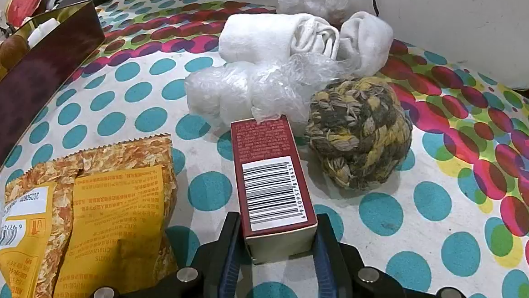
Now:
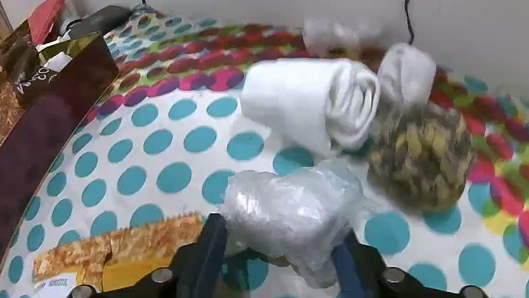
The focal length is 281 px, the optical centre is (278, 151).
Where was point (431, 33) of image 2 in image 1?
[395, 12]
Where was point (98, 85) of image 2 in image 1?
[84, 50]
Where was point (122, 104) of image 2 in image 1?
[106, 64]
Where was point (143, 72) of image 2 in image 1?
[127, 39]
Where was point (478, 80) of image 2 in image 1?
[438, 55]
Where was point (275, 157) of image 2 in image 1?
hidden
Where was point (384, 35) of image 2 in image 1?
[350, 11]
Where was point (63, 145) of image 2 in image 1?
[47, 100]
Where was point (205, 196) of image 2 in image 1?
[179, 133]
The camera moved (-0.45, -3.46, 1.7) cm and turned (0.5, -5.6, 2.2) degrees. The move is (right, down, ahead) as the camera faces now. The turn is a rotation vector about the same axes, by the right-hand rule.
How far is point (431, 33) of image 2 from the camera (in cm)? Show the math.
In image 1: (395, 12)
Lens distortion: too large to triangulate
Depth ≈ 20.4 cm
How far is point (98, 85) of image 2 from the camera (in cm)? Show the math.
In image 1: (84, 50)
Lens distortion: too large to triangulate
Depth ≈ 24.7 cm
